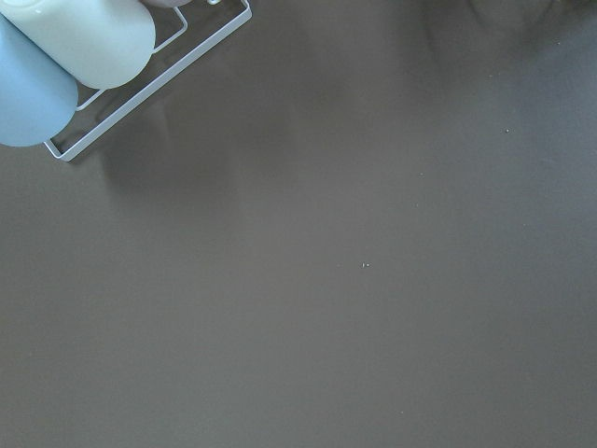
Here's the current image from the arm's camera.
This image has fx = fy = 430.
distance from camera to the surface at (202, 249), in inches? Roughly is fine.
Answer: Roughly 15 in.
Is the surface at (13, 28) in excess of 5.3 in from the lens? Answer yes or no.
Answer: Yes
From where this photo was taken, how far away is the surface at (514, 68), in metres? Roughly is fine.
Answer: The depth is 0.39 m.
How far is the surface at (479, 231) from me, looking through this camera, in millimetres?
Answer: Depth: 381 mm.
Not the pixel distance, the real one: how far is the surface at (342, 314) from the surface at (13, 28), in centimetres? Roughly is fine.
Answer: My estimate is 32 cm.
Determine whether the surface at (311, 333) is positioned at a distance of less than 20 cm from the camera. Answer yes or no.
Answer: No
